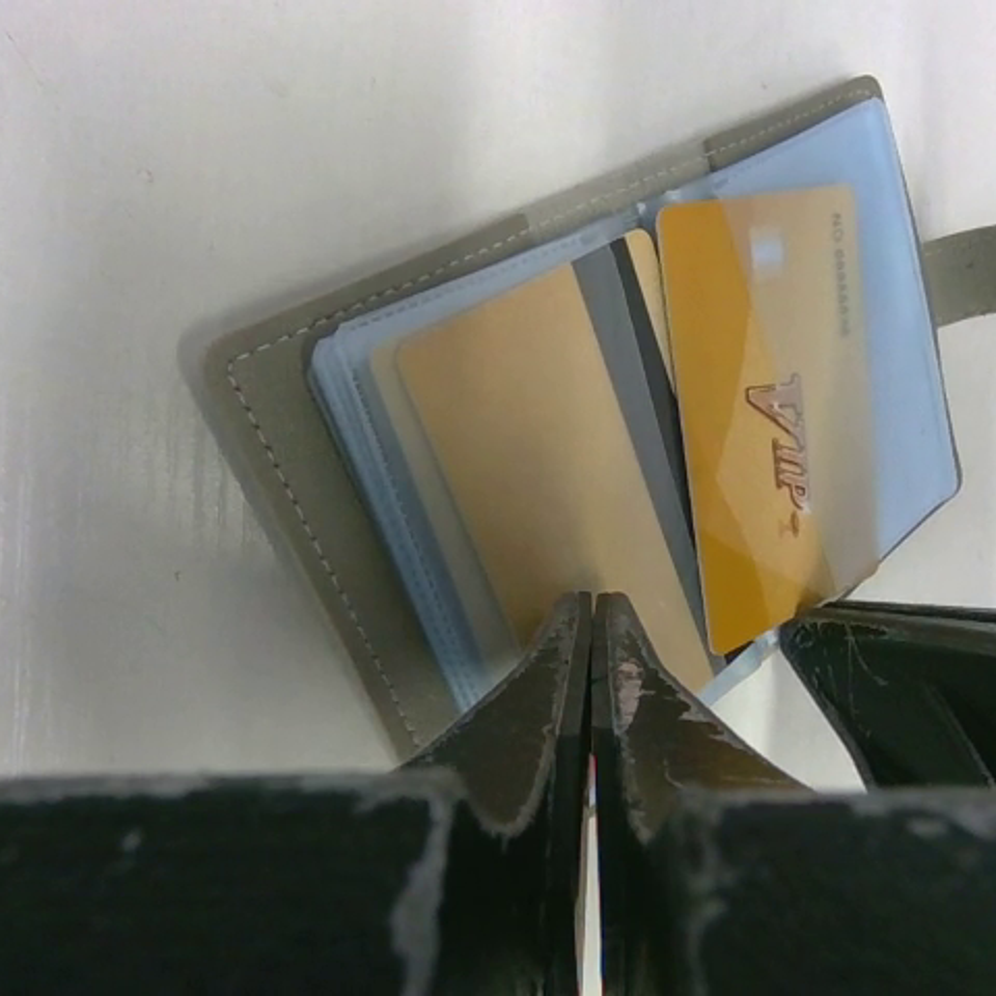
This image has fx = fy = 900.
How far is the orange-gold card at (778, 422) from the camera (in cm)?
17.9
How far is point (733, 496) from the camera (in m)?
0.171
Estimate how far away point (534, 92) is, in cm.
14.8
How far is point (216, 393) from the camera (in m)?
0.120
